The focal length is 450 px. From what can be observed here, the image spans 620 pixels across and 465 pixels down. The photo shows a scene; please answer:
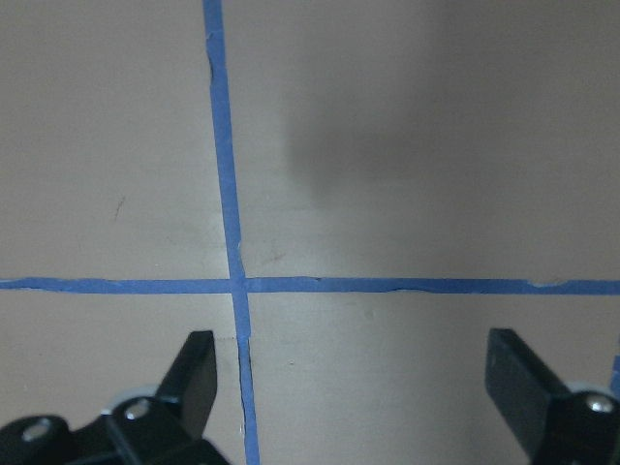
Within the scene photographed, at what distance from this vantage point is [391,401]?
0.996 ft

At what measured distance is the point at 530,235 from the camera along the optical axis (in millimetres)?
263

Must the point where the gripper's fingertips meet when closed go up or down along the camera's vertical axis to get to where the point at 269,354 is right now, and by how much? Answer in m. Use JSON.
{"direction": "down", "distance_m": 0.043}

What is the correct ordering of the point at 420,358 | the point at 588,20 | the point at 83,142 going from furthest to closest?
1. the point at 420,358
2. the point at 83,142
3. the point at 588,20

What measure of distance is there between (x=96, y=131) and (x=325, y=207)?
141mm

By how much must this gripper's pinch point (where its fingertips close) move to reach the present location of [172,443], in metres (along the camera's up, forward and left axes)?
(-0.001, -0.074, 0.039)

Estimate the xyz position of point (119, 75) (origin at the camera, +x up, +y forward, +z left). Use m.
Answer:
(0.087, 0.253, 0.111)

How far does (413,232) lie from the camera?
0.876ft

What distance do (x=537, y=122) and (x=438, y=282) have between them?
0.105 metres

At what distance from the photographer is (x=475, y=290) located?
0.275m

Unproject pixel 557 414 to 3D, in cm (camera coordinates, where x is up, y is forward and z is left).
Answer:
(-4.2, 10.3, -5.5)

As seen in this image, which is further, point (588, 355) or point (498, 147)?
point (588, 355)

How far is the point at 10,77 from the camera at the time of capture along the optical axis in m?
0.258

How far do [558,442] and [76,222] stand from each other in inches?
11.10

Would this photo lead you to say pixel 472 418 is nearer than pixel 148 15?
No

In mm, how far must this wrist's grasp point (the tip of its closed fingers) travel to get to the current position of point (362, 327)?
133

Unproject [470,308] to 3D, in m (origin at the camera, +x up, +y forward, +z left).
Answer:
(-0.048, 0.279, -0.094)

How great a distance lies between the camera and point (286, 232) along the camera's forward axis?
27.4 cm

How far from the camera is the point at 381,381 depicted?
29.9 cm

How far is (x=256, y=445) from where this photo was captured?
1.062 ft

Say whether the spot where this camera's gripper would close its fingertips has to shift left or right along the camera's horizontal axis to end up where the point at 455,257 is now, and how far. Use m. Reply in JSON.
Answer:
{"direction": "right", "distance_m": 0.071}

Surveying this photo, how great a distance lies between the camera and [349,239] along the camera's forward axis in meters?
0.272

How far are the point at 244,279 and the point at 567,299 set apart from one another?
197mm

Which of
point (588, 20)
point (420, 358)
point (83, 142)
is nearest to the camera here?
point (588, 20)

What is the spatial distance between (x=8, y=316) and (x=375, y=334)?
0.815 feet

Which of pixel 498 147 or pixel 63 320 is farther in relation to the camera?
pixel 63 320

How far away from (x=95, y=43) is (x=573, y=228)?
288mm
